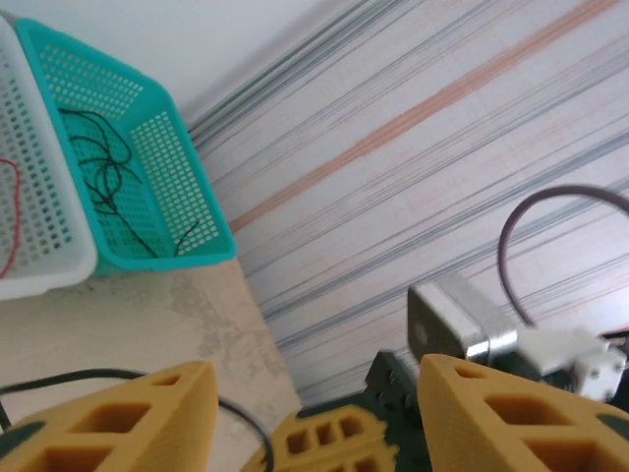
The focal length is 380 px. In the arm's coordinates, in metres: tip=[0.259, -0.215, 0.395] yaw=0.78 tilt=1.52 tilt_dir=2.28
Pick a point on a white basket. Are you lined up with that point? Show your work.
White basket: pixel (55, 258)
Where the gripper would land if lowered vertically: left of the image
Offset right in the image ≈ -0.034 m (measured in the arm's xy plane; from this camera angle, the point appears right of the landing spot)
Offset up in the image ≈ 0.257 m
Image right, in the arm's axes = (cos(yaw), sin(yaw)) = (cos(0.78), sin(0.78)) = (0.711, 0.703)
Image up, in the arm's axes = (-sin(yaw), cos(yaw)) = (-0.703, 0.711)
Move = offset right × image right + offset up × image up = -0.034 × (0.711, 0.703) + 0.257 × (-0.703, 0.711) = (-0.205, 0.159) m
Goal = tip + move = (0.259, -0.215) + (-0.205, 0.159) = (0.054, -0.056) m
Length of the move = √((-0.205)² + 0.159²) = 0.259 m
Lined up (within 0.02 m)? 0.259 ≥ 0.02, so no
